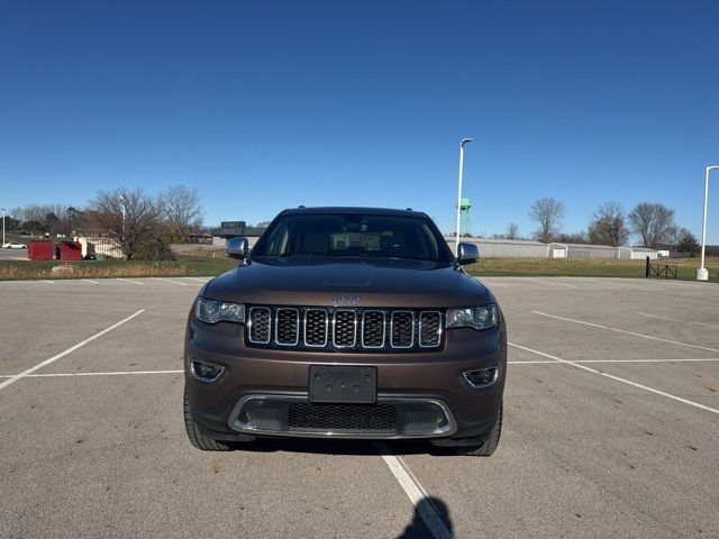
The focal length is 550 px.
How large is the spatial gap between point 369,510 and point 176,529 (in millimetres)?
1023

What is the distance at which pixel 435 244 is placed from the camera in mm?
4988

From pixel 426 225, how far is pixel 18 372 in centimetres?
484

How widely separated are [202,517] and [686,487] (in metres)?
2.95

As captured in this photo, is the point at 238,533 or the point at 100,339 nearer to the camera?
the point at 238,533

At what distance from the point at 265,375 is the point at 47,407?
9.66 feet

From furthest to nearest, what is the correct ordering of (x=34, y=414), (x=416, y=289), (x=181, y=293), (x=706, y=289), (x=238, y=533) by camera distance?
(x=706, y=289)
(x=181, y=293)
(x=34, y=414)
(x=416, y=289)
(x=238, y=533)

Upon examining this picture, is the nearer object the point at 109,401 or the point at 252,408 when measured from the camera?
the point at 252,408

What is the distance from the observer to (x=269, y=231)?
5.10 m

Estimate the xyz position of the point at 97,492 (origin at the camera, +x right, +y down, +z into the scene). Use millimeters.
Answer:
(-1535, 1305, 3238)

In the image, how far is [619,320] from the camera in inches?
504

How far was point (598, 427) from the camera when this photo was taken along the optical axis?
4625 millimetres

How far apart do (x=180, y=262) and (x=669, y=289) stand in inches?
1172

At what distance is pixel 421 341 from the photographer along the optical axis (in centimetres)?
321

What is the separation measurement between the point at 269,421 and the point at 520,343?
6.64 m

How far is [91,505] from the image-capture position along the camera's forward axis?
10.1 feet

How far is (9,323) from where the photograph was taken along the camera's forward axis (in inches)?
393

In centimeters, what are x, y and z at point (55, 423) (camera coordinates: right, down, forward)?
(-243, 123, 442)

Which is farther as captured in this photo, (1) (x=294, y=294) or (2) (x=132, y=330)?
(2) (x=132, y=330)

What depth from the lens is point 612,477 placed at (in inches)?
142

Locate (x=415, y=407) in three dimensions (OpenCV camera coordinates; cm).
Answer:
(31, 77, 311)

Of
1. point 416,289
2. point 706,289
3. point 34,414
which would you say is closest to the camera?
point 416,289

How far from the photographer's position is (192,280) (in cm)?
2506
